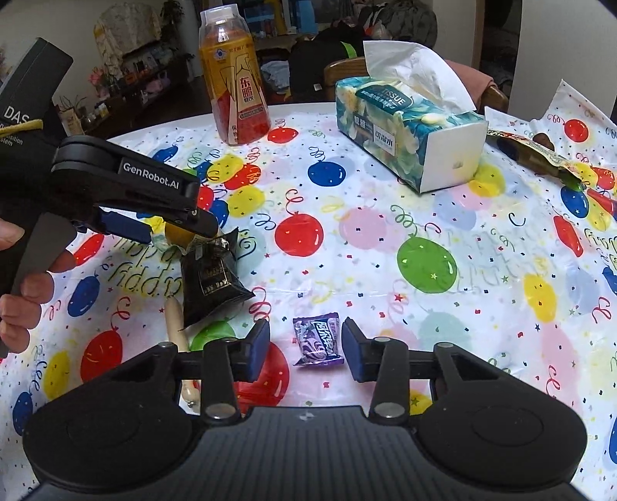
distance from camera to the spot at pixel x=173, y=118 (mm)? 2468 millimetres
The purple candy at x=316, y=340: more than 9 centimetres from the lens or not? yes
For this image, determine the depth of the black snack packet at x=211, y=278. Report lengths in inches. 6.9 inches
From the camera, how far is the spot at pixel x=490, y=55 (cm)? 217.3 centimetres
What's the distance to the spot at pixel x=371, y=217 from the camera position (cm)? 23.4 centimetres
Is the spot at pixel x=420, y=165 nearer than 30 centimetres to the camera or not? yes
